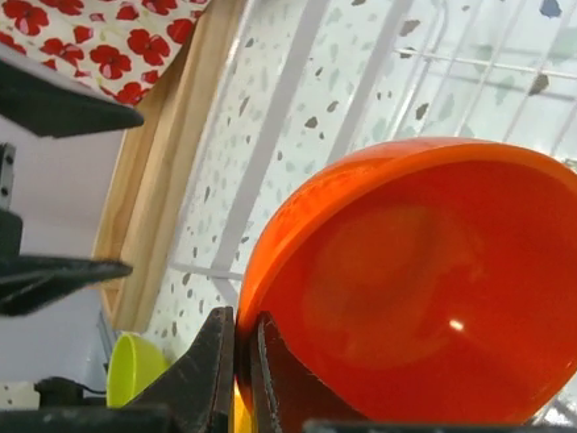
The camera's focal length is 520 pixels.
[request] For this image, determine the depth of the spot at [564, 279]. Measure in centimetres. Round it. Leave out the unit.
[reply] 16
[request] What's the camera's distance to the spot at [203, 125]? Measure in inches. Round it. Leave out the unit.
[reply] 26
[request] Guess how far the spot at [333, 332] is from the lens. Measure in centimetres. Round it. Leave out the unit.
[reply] 18
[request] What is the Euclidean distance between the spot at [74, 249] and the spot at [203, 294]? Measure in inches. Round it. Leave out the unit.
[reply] 16
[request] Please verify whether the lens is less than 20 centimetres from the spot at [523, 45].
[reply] no
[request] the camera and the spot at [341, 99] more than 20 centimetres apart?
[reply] yes
